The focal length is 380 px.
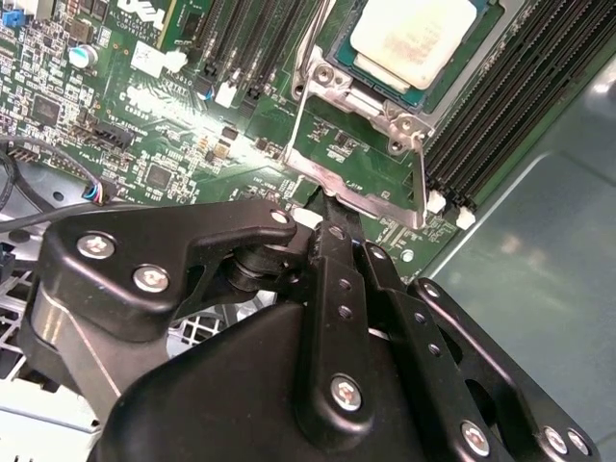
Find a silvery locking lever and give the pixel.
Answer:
[366, 197]

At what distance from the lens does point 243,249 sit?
4.31 inches

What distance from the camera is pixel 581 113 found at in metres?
0.180

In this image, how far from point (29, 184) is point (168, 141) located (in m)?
0.089

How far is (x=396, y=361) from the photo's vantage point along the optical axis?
8.5 cm

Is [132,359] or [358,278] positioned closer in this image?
[132,359]

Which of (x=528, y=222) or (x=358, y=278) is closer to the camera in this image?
(x=358, y=278)

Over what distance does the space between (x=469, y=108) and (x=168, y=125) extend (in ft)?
0.479

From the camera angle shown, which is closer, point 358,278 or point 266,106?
point 358,278

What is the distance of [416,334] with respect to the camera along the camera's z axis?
87 millimetres

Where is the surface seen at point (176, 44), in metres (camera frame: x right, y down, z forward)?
(-0.050, -0.072, 0.147)

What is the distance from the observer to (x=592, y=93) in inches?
7.05

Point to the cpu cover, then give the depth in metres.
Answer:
[361,96], 0.177 metres

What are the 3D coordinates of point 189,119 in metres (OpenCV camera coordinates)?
(-0.057, -0.053, 0.185)

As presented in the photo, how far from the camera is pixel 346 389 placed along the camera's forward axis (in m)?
0.063

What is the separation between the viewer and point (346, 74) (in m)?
0.172

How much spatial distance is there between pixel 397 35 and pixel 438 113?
1.72 inches

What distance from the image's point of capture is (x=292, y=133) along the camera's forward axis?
7.46 inches

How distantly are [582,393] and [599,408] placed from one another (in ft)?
0.098
